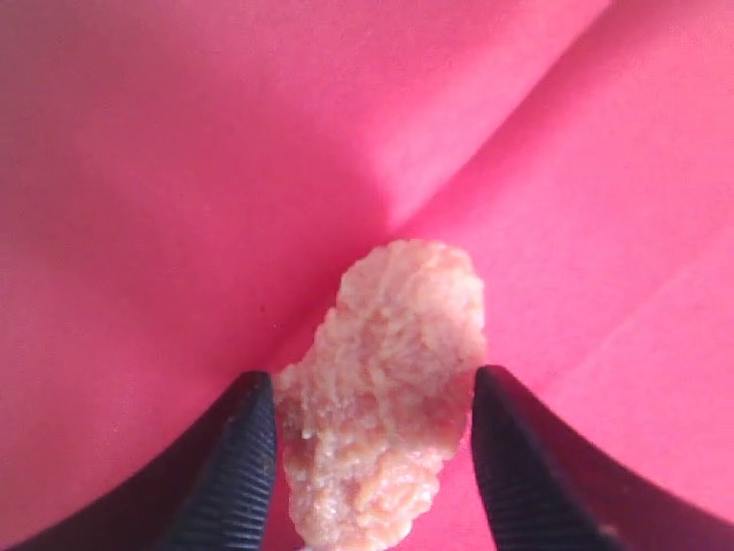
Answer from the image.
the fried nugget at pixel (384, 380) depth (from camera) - 5 inches
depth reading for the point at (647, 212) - 5 inches
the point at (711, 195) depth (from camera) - 5 inches
